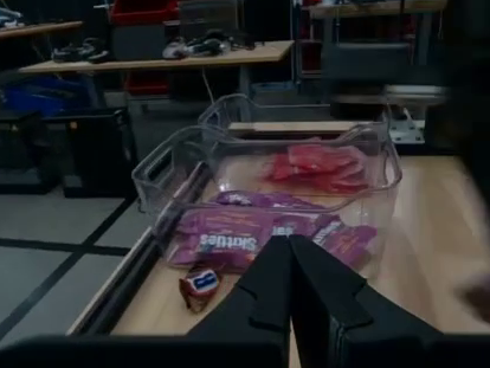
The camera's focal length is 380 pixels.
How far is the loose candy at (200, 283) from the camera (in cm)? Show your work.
True span ≈ 3.2 cm
Endpoints: (189, 272), (213, 296)
Span in the image = sqrt((213 - 189)^2 + (296 - 272)^2) = 34 px
Depth = focal length * true span / span in the image = 380 * 3.2 / 34 = 35.8 cm
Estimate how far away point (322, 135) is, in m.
0.697
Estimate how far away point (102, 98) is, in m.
2.968
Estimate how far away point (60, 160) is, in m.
2.404
